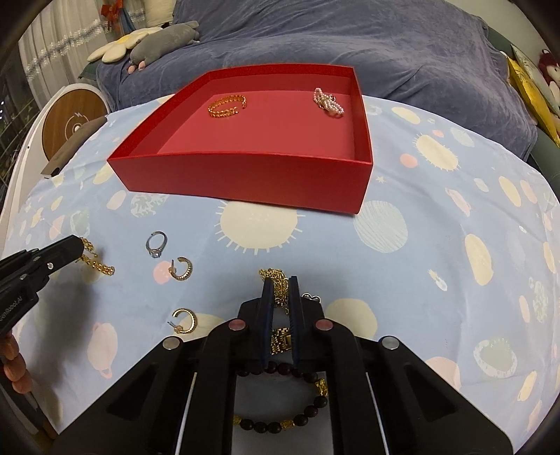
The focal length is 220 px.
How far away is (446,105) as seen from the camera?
0.487 metres

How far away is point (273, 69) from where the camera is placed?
10.44 inches

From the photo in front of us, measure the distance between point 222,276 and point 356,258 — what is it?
0.091 metres

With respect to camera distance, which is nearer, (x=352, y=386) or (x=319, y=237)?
(x=352, y=386)

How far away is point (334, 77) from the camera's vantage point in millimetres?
255

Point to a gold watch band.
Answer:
(280, 341)

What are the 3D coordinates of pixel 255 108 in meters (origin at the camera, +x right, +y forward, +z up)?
(-0.034, 0.264, 0.163)

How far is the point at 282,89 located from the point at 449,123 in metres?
0.283

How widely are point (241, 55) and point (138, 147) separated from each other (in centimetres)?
66.6

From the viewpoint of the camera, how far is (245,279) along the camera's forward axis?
138mm

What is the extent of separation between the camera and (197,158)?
0.138 m

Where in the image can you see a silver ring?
[156,244]

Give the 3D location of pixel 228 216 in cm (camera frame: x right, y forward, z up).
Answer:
(-4.1, 16.6, 0.8)

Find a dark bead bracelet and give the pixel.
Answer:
(280, 425)

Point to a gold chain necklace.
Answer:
(277,282)

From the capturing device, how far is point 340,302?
0.409 ft

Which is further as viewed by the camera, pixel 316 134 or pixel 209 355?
pixel 316 134

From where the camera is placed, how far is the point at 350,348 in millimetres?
60

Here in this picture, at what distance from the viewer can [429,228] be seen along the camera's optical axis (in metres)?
0.146

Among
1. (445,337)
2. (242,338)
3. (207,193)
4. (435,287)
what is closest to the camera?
(242,338)

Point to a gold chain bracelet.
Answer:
[96, 264]

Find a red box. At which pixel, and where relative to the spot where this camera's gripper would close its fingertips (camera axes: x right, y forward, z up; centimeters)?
[244,174], offset (-2.5, 1.5, 7.3)

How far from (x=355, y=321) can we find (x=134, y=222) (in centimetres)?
20.2
